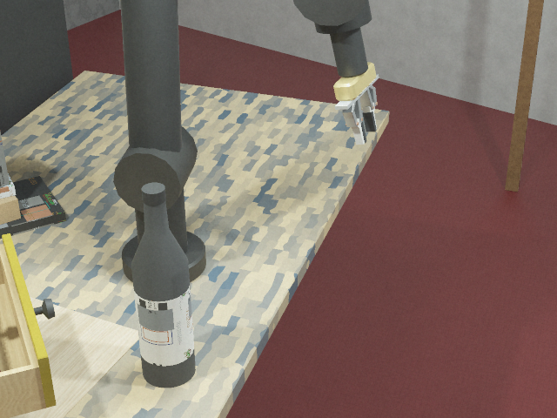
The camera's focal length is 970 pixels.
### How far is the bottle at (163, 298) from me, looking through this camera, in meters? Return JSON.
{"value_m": 1.29}

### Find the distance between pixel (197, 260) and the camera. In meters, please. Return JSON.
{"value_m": 1.58}

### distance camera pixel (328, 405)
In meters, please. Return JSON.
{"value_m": 2.65}

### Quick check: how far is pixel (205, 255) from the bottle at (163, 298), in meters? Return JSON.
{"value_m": 0.33}

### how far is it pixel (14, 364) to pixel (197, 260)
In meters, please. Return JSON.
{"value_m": 0.42}

